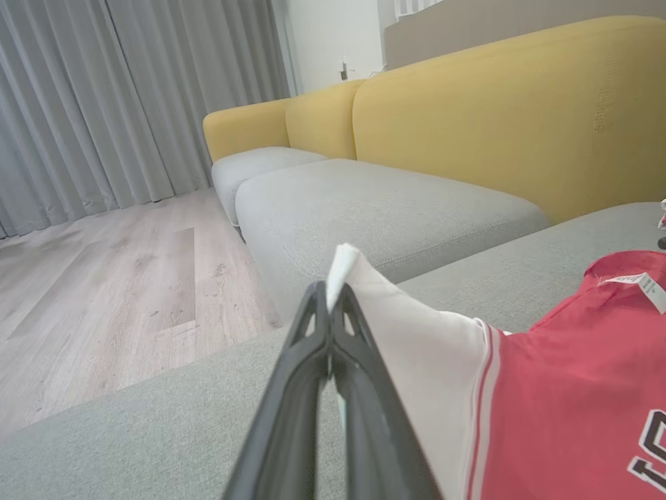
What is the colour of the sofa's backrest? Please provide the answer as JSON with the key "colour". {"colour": "yellow"}
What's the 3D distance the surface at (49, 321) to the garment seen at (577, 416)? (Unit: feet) 5.6 ft
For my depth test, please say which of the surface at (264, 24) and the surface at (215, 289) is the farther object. the surface at (264, 24)
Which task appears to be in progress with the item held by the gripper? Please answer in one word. Folding
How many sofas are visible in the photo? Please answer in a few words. One sofa
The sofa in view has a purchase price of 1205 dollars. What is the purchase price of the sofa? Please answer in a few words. 1205 dollars
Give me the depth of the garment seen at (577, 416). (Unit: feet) 0.6 ft
